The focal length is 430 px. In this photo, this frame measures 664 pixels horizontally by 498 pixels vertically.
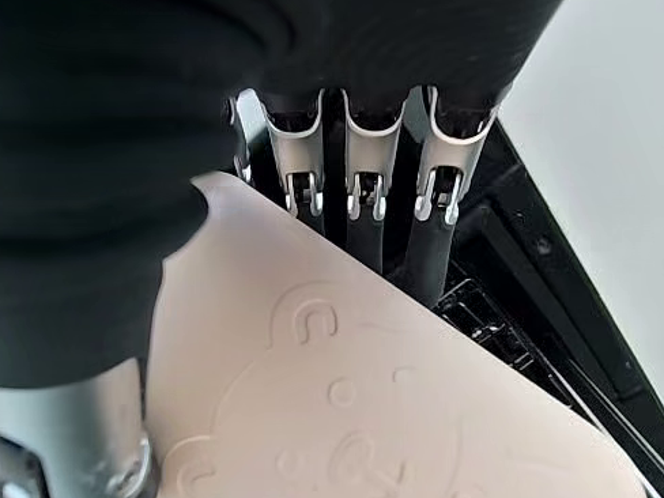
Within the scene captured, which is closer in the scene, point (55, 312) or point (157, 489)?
point (55, 312)

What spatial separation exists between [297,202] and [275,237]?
0.109ft

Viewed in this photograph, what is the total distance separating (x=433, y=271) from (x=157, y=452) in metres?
0.093

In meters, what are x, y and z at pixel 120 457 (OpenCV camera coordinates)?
(-0.038, 0.037, 0.075)

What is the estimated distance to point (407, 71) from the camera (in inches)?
2.90

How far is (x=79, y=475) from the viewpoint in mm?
71

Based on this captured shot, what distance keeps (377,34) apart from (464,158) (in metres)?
0.055

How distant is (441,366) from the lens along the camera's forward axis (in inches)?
3.81

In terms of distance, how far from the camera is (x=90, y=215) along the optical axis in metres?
0.052

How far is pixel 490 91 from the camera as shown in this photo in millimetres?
83

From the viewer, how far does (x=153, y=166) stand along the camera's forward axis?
54mm

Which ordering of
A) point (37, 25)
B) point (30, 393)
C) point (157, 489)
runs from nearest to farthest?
point (37, 25)
point (30, 393)
point (157, 489)

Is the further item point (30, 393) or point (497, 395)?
point (497, 395)

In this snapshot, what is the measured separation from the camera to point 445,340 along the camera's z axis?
98 mm

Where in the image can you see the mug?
(378, 442)

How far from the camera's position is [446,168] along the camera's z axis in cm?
11.4

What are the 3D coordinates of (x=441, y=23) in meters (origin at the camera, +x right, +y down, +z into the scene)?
(0.016, -0.032, 0.064)
